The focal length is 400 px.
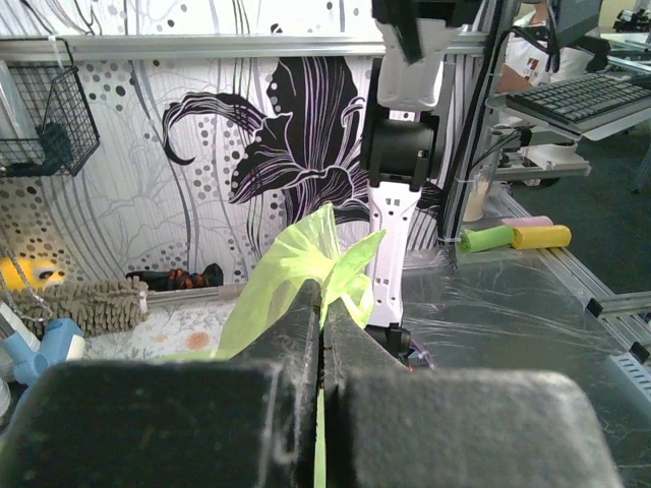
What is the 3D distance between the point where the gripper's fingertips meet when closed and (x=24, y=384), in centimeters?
60.8

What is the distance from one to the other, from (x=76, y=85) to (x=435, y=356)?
73.3cm

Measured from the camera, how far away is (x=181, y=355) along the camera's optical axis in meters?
0.682

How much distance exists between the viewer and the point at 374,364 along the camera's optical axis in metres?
0.078

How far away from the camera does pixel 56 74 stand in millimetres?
591

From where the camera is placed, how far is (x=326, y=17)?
620 millimetres

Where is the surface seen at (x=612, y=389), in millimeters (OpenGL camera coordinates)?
(461, -224, -625)

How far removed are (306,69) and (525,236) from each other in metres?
0.628

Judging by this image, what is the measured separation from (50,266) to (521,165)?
1347 mm

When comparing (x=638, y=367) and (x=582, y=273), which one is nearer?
(x=638, y=367)

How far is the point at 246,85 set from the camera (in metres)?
0.667

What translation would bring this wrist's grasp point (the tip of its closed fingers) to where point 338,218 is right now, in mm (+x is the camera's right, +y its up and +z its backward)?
(30, 85, -706)

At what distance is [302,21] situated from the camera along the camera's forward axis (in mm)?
618

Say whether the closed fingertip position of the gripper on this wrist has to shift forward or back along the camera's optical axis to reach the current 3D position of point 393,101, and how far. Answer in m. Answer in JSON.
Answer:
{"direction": "forward", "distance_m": 0.253}

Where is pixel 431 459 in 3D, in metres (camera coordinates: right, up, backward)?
(0.008, -0.016, -0.030)

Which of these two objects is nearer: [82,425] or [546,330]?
[82,425]

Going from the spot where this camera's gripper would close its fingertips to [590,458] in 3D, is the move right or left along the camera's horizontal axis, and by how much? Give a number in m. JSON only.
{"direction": "right", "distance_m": 0.022}

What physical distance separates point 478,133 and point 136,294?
719 millimetres

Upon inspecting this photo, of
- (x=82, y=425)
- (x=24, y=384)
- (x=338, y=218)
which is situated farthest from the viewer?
(x=338, y=218)

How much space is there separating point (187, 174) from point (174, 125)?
9.5 centimetres

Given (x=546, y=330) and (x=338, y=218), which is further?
(x=338, y=218)

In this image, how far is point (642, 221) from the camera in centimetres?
258.5

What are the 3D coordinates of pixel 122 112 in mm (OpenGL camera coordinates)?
(-344, 235, -663)

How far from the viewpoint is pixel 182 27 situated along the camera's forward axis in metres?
0.601

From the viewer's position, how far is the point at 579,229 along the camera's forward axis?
243.6 cm

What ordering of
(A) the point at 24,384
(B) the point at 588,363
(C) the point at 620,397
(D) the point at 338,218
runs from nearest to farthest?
1. (A) the point at 24,384
2. (C) the point at 620,397
3. (B) the point at 588,363
4. (D) the point at 338,218

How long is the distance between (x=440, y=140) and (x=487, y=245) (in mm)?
551
